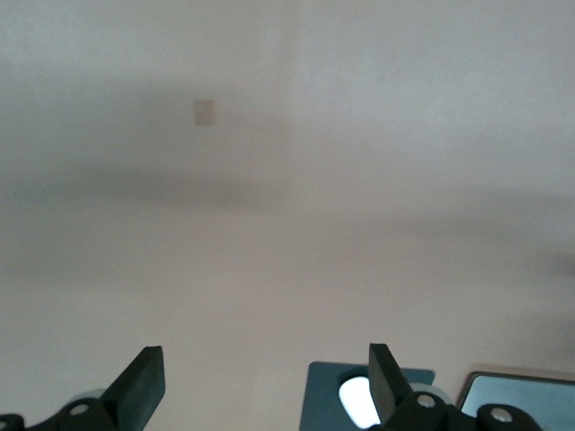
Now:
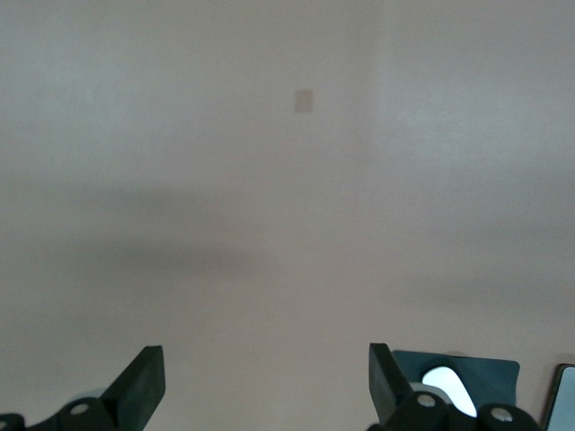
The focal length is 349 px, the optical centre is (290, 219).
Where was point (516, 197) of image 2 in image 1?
[442, 221]
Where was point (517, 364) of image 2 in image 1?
[432, 373]
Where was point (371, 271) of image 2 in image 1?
[288, 291]
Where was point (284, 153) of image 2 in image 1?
[187, 172]
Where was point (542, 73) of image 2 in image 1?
[480, 87]
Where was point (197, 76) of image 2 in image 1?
[75, 81]
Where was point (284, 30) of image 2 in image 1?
[175, 25]
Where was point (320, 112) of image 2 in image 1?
[225, 126]
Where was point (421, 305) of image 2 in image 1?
[340, 323]
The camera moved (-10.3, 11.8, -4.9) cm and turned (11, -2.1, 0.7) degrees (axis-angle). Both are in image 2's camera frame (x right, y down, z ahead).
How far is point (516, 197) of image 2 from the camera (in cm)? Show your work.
In image 1: (442, 221)
Lens distortion: small
Without the rotation = (442, 221) rotated by (-11, 2.1, -0.7) degrees = (461, 288)
Disparity in y = 288 - 197 = 91 px
Pixels from centre = 288 - 219 = 69 px
Depth = (focal length * move down - pixels from centre * move ahead) / disparity = (349 * 11.8 - 69 * (-4.9)) / 91 = (4118.2 - (-338.1)) / 91 = 4456.3 / 91 = 49.0 cm
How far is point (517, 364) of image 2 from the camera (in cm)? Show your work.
In image 1: (432, 373)
Lens distortion: small
Without the rotation = (432, 373) rotated by (-11, 2.1, -0.7) degrees = (467, 463)
Disparity in y = 463 - 364 = 99 px
Pixels from centre = 463 - 219 = 244 px
Depth = (focal length * move down - pixels from centre * move ahead) / disparity = (349 * 11.8 - 244 * (-4.9)) / 99 = (4118.2 - (-1195.6)) / 99 = 5313.8 / 99 = 53.7 cm
